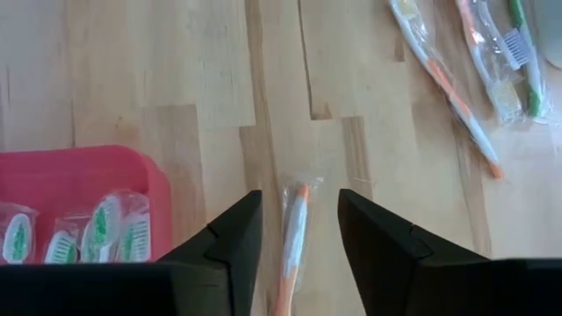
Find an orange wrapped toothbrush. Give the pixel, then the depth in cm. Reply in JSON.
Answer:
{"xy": [293, 230], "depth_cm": 21.1}

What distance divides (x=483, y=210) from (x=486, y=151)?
50 mm

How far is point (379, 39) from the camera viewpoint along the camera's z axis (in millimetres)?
238

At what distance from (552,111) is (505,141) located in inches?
2.23

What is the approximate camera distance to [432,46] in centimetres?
24.3

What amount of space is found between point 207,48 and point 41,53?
4.64 inches

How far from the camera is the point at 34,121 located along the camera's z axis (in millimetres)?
200

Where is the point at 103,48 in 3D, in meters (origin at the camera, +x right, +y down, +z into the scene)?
(-0.131, -0.079, 0.210)

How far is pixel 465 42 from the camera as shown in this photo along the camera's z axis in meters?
0.247

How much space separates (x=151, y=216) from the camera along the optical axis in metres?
0.148

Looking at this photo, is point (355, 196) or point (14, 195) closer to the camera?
point (355, 196)

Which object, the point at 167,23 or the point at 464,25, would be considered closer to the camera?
the point at 167,23

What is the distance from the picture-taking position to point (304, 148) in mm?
223

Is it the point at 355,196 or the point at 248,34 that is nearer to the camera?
the point at 355,196

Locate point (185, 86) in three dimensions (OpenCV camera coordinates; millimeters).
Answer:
(-71, -52, 216)

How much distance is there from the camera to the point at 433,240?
67mm

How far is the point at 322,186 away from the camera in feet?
0.732

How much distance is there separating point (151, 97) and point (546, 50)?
1.116 ft
